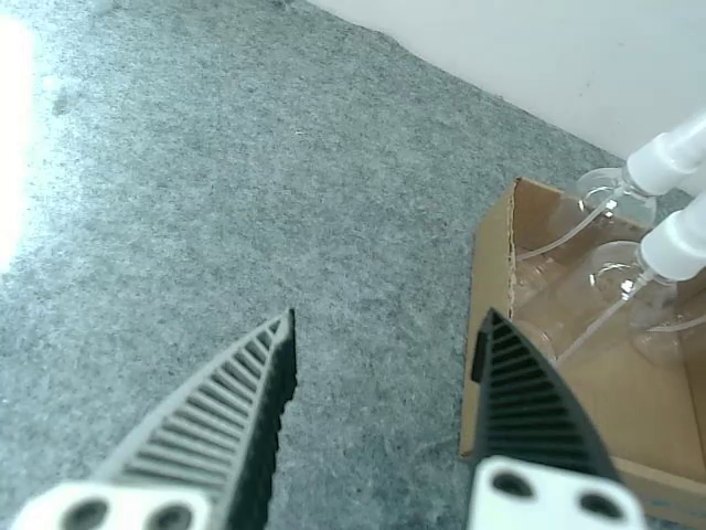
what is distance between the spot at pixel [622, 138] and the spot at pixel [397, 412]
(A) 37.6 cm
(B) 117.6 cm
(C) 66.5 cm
A
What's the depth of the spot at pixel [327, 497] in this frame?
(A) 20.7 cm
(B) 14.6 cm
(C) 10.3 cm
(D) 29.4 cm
A
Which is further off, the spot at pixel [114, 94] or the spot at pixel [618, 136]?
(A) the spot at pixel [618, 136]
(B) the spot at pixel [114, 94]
A
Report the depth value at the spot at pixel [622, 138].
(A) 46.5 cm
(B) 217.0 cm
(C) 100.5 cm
A
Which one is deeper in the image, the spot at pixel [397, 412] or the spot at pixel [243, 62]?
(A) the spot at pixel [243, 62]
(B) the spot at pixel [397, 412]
A
